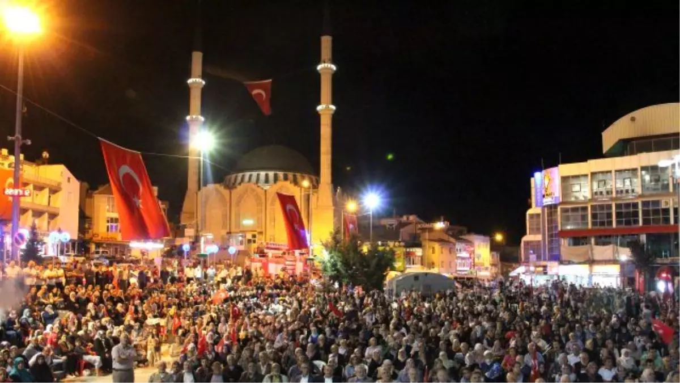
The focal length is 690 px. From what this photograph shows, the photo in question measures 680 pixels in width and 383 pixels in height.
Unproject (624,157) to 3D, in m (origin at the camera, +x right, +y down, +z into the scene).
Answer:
(21.12, -2.53, 50.94)

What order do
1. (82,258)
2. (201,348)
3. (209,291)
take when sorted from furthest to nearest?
(82,258) → (209,291) → (201,348)

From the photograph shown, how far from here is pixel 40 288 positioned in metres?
20.2

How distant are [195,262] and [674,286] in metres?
25.0

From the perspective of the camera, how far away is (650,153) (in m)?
49.5

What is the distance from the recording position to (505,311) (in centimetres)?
1859

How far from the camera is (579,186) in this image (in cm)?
5359

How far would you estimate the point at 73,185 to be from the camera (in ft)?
171

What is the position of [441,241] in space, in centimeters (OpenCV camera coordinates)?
(1171, 578, 7938)

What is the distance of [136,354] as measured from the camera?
57.9ft

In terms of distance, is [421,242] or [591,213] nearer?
[591,213]

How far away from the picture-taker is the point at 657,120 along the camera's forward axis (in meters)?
51.6

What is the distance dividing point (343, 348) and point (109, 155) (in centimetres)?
809

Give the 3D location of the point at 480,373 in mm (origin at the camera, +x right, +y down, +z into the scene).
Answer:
(1845, 2385, 9016)

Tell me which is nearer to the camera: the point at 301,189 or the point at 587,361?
the point at 587,361

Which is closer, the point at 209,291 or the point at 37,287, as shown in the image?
the point at 37,287

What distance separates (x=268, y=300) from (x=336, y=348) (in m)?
14.1

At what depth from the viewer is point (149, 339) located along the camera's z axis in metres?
18.8

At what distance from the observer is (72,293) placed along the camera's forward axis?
65.9 ft

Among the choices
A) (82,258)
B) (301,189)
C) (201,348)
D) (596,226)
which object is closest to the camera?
(201,348)

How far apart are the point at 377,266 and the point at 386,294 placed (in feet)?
9.23

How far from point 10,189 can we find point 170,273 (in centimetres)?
1412

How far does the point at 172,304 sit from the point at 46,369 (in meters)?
9.54
